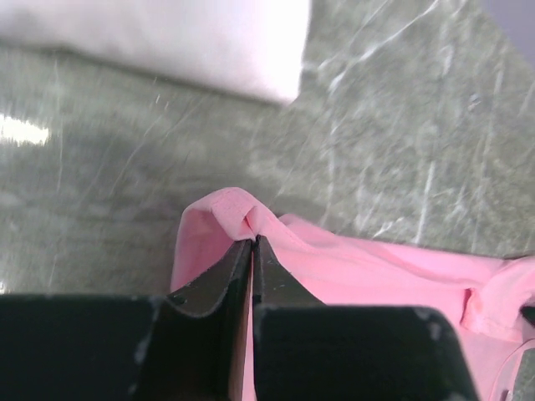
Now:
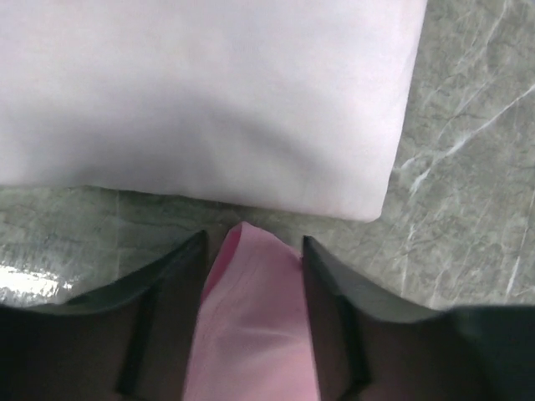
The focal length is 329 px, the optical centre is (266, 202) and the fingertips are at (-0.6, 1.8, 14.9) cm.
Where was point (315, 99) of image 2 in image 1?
out of view
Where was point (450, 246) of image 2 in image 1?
[370, 144]
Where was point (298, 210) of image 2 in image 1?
[225, 84]
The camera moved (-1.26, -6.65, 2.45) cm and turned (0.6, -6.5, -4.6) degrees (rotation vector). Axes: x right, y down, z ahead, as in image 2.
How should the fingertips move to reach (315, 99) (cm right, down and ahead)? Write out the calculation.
In image 1: out of view, so can't triangulate
Depth ≈ 13.3 cm
Right of the camera = (x − centre x) × depth ÷ focal length = (315 − 266) × 13.3 ÷ 329 = 2.0 cm
Down from the camera = (y − centre y) × depth ÷ focal length = (99 − 202) × 13.3 ÷ 329 = -4.2 cm
From the fingertips = (right, down, depth) − fingertips = (2.0, -4.2, 13.3) − (-0.6, 1.8, 14.9) = (2.6, -6.0, -1.6) cm
Between the fingers? no
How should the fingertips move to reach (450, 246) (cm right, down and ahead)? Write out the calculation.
In image 1: (370, 144)
Lens distortion: small
With the camera's turn undone = (370, 144) rotated by (-0.6, 6.5, 4.6) degrees = (417, 155)
Disparity in y = 155 − 246 = -91 px
Pixels from centre = 155 − 202 = -47 px
Depth = (focal length × move down − pixels from centre × move ahead) ÷ disparity = (329 × (-6.65) − (-47) × 2.45) ÷ (-91) = (-2187.85 − (-115.15)) ÷ (-91) = -2072.7 ÷ (-91) = 22.8 cm
Right of the camera ≈ 12.9 cm
Down from the camera ≈ 3.1 cm
From the fingertips = (right, down, depth) − fingertips = (12.9, 3.1, 22.8) − (-0.6, 1.8, 14.9) = (13.5, 1.3, 7.9) cm
Between the fingers? no
